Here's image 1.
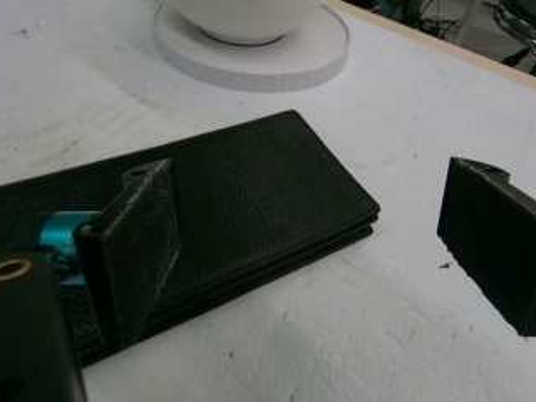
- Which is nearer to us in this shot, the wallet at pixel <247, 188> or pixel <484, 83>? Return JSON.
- {"result": "wallet at pixel <247, 188>"}
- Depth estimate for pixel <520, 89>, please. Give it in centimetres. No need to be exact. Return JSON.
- {"result_cm": 31}
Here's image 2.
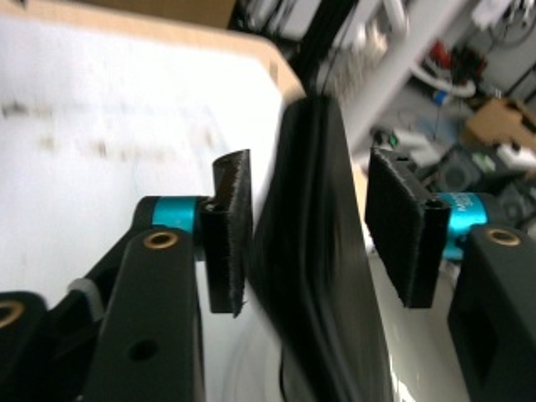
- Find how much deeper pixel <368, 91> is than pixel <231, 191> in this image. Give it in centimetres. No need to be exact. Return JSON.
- {"result_cm": 12}
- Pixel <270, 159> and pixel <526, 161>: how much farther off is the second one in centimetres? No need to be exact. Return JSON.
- {"result_cm": 103}
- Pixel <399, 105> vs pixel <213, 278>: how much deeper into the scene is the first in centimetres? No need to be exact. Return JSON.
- {"result_cm": 223}
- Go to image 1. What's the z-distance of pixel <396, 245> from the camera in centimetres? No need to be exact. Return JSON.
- {"result_cm": 19}
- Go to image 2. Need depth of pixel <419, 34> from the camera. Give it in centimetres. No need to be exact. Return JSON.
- {"result_cm": 18}
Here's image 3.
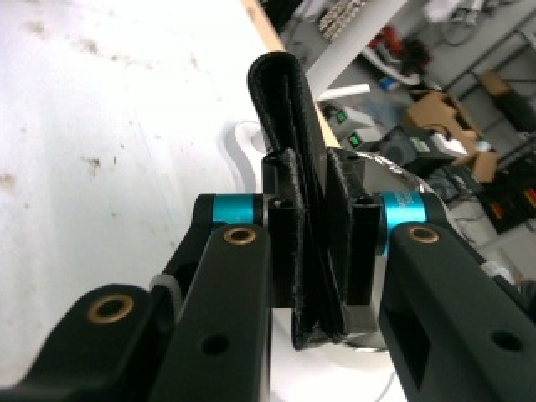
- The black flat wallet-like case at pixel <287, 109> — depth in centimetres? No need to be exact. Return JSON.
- {"result_cm": 12}
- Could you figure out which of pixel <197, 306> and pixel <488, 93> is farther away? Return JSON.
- {"result": "pixel <488, 93>"}
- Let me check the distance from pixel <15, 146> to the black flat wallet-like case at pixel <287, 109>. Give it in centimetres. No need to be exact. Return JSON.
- {"result_cm": 19}
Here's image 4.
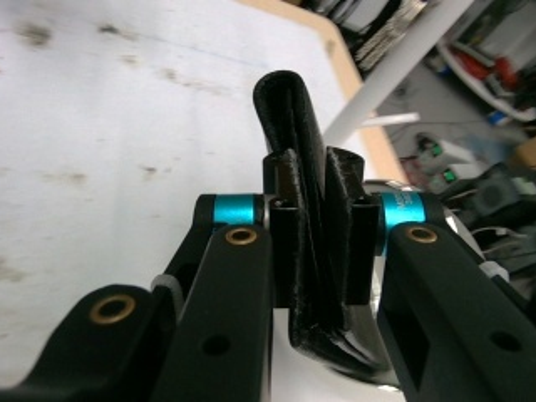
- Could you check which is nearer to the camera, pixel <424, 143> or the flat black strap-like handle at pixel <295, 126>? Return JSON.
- {"result": "flat black strap-like handle at pixel <295, 126>"}
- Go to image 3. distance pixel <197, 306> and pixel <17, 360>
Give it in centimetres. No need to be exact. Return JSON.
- {"result_cm": 16}
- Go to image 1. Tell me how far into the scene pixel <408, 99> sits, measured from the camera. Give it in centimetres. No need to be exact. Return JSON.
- {"result_cm": 28}
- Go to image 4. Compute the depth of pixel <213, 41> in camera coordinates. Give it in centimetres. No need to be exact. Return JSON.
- {"result_cm": 42}
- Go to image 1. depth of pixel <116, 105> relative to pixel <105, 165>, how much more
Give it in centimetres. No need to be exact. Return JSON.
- {"result_cm": 6}
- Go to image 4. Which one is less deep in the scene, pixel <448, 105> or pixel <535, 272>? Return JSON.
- {"result": "pixel <535, 272>"}
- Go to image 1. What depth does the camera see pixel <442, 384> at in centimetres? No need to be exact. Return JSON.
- {"result_cm": 15}
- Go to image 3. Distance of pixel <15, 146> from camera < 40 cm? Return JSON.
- {"result": true}
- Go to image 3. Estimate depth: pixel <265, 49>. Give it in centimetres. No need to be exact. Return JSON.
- {"result_cm": 48}
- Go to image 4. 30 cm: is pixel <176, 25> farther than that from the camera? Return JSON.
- {"result": true}
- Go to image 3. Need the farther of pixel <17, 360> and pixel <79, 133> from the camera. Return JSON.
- {"result": "pixel <79, 133>"}
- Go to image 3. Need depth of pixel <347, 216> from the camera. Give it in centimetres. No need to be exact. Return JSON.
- {"result_cm": 9}
